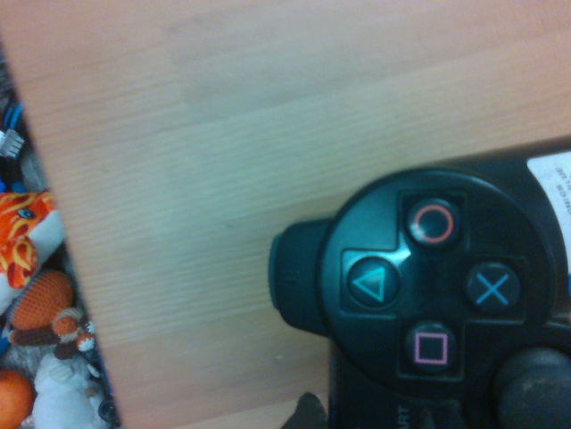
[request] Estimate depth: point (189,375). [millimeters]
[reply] The depth is 228 mm.
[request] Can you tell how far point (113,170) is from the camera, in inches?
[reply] The depth is 8.6 in.
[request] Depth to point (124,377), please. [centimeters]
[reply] It's about 22.9 cm away.
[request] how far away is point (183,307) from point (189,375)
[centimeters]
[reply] My estimate is 2.9 cm.
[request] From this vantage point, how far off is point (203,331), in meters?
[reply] 0.227 m from the camera.
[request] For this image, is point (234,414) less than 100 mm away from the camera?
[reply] no
